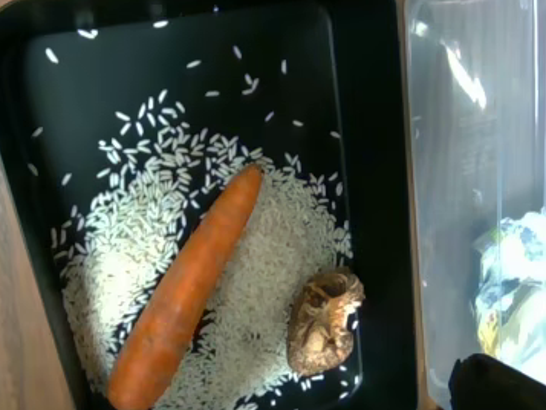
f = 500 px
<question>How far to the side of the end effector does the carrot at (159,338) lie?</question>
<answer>The lateral move that lines the hand up with the carrot at (159,338) is 2.8 cm left.</answer>
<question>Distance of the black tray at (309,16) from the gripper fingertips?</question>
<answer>The Euclidean distance from the gripper fingertips to the black tray at (309,16) is 21.5 cm.</answer>
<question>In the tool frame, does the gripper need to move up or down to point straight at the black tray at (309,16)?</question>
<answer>For pointing at the black tray at (309,16), the required vertical shift in the gripper frame is up.</answer>
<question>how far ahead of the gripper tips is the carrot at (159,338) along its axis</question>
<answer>Counting only the direction the gripper points, the carrot at (159,338) is ahead of the jaw tips by 11.3 cm.</answer>
